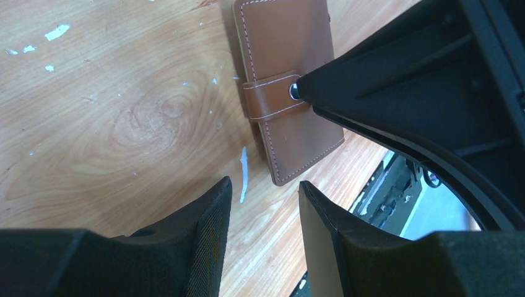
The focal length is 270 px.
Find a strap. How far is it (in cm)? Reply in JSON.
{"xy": [270, 103], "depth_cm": 14.4}
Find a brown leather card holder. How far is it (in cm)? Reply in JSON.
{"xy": [283, 26], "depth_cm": 14.5}
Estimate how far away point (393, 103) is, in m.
0.116
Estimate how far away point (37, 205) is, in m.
0.097
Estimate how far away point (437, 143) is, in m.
0.104
